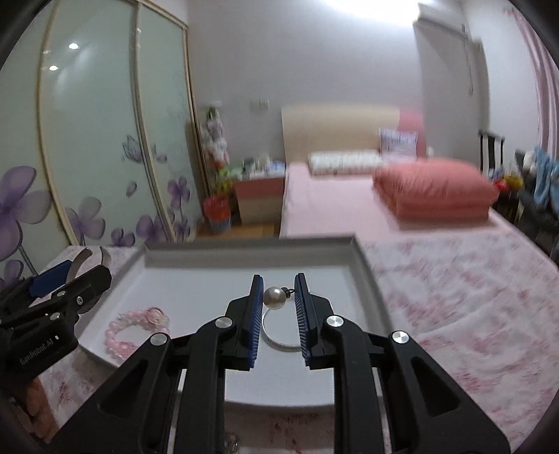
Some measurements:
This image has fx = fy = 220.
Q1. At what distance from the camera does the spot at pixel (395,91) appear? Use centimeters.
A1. 165.8 centimeters

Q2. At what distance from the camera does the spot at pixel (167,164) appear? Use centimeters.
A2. 154.1 centimeters

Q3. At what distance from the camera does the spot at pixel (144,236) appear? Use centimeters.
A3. 128.5 centimeters

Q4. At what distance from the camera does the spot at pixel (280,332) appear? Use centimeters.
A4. 19.2 centimeters

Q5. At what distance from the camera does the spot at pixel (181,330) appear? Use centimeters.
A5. 19.7 centimeters

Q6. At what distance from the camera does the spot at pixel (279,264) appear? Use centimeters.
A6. 28.8 centimeters

